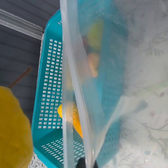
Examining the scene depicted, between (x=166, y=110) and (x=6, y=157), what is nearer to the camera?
(x=6, y=157)

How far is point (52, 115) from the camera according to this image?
1.392 ft

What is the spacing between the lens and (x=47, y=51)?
43.1cm

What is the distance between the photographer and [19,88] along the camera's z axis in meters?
0.708

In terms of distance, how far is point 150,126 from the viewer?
0.813 feet

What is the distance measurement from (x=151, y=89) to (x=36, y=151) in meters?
0.304

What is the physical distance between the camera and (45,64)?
0.426 meters

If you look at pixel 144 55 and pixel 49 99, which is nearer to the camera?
pixel 144 55

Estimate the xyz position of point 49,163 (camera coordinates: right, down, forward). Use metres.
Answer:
(-0.073, 0.159, 0.297)

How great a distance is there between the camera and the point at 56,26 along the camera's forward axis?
42.2 cm

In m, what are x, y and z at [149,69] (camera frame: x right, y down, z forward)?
(0.119, -0.024, 0.252)

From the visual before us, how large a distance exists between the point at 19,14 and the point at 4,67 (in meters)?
0.249

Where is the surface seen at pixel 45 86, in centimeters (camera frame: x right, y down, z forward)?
(-11.5, 0.8, 42.2)

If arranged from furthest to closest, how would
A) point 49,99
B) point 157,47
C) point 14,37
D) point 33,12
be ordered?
1. point 14,37
2. point 33,12
3. point 49,99
4. point 157,47

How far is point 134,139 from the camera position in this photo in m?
0.267

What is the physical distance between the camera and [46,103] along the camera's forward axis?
417mm

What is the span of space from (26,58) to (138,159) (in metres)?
0.684

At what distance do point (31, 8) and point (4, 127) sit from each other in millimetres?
675

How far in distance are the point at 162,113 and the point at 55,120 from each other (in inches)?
11.76

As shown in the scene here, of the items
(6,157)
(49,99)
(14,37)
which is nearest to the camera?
(6,157)

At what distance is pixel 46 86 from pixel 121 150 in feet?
0.870

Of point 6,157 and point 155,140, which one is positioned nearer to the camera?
point 6,157

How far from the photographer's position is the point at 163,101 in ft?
0.767
